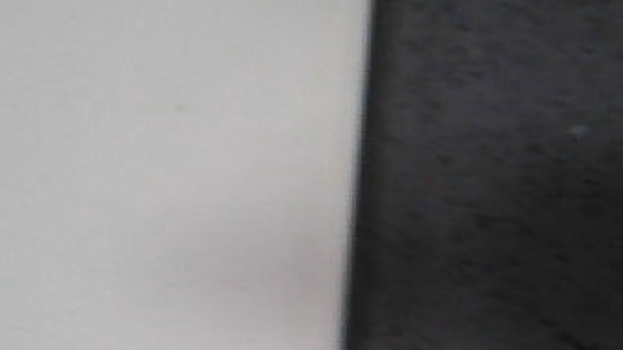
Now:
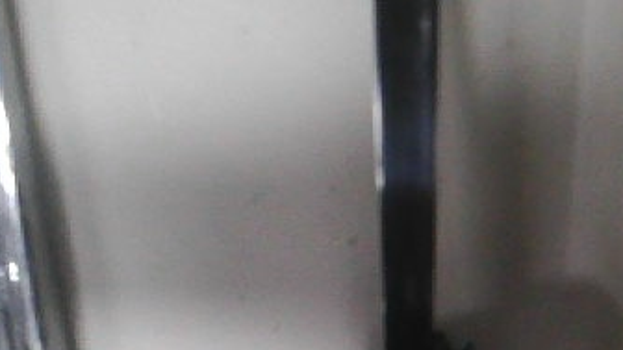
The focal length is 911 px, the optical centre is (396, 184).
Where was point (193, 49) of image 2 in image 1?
[138, 137]
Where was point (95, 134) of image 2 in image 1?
[82, 178]
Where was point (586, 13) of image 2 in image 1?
[321, 125]
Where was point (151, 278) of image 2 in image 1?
[99, 257]
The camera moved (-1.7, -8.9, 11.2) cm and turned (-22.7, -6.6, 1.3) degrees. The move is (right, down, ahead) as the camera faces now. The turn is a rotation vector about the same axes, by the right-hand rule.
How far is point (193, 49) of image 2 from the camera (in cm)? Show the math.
Match in image 1: (138, 137)
Lens distortion: small
Without the rotation = (138, 137) rotated by (22.7, 6.6, -1.3) degrees = (223, -241)
Parallax in y = -241 - 49 = -290 px
Pixels from centre = -241 - 184 = -425 px
Depth = (focal length * move down - pixels from centre * move ahead) / parallax = (911 * (-8.9) - (-425) * 11.2) / (-290) = (-8107.9 - (-4760)) / (-290) = -3347.9 / (-290) = 11.5 cm
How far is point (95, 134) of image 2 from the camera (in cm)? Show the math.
Match in image 1: (82, 178)
Lens distortion: small
Without the rotation = (82, 178) rotated by (22.7, 6.6, -1.3) degrees = (171, -191)
Parallax in y = -191 - 134 = -325 px
Pixels from centre = -191 - 184 = -375 px
Depth = (focal length * move down - pixels from centre * move ahead) / parallax = (911 * (-8.9) - (-375) * 11.2) / (-325) = (-8107.9 - (-4200)) / (-325) = -3907.9 / (-325) = 12.0 cm
